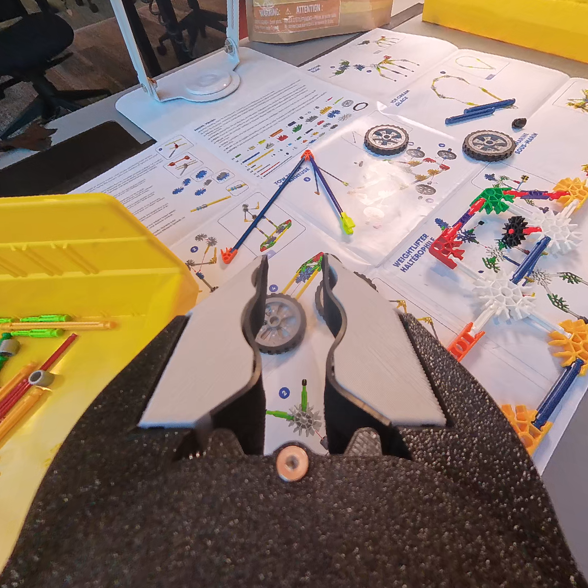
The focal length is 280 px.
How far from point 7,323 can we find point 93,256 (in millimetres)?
118

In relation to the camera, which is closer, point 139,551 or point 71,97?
point 139,551

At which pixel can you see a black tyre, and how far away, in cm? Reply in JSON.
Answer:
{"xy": [281, 324], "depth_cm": 19.5}

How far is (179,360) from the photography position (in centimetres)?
7.9

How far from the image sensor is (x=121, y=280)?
0.176 m

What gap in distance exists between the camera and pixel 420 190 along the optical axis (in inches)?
9.94

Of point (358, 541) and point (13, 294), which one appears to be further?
point (13, 294)

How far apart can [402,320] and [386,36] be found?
53.3 cm

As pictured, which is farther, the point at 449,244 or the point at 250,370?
the point at 449,244

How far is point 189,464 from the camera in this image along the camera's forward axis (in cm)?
5.3

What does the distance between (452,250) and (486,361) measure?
0.079m

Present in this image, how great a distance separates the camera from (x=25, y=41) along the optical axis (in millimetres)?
1249

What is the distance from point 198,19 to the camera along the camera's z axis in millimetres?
1977

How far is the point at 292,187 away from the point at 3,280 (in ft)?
0.736

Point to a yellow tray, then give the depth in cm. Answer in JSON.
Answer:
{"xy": [60, 244], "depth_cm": 15.2}

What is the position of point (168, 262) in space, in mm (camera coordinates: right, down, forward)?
(-74, -19, 165)

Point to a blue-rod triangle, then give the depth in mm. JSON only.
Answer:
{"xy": [267, 208], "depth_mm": 255}

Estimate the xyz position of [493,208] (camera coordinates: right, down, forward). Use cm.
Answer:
(16.2, -7.0, 21.8)

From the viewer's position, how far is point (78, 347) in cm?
20.3

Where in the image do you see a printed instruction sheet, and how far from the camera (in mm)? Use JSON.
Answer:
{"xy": [392, 208], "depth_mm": 245}

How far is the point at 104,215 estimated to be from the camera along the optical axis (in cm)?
13.7
